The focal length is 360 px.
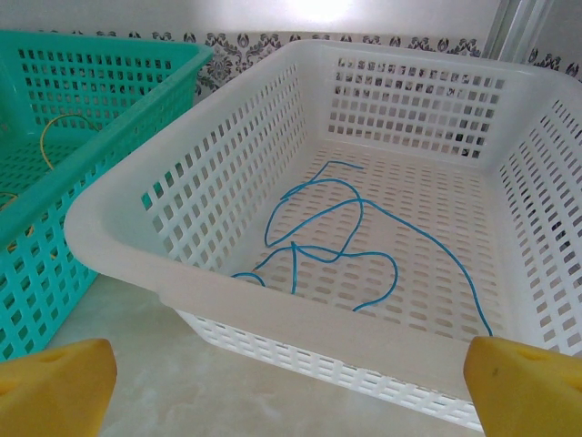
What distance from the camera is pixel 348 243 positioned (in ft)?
0.914

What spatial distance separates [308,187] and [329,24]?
0.679 ft

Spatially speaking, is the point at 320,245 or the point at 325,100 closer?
the point at 320,245

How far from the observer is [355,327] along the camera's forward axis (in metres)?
0.118

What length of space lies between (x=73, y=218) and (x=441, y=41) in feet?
1.467

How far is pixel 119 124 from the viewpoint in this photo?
0.657ft

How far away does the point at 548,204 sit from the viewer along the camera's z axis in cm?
25.8

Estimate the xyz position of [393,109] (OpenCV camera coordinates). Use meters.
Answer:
(0.109, -0.120, 0.382)

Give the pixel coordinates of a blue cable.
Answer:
(361,201)

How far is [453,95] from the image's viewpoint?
358 mm

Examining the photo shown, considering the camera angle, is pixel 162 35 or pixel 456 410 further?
pixel 162 35

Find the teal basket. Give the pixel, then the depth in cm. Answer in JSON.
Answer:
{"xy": [55, 228], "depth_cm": 17.7}

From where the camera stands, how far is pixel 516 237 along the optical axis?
0.916 ft

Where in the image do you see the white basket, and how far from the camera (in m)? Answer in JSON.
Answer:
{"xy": [183, 228], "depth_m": 0.210}

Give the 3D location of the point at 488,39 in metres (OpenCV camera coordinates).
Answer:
(0.238, -0.220, 0.426)

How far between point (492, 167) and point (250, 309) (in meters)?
0.332

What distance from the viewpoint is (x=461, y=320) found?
0.749ft

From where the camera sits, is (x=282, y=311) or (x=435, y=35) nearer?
(x=282, y=311)

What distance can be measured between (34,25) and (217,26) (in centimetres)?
19.3

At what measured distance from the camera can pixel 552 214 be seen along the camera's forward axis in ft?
0.818
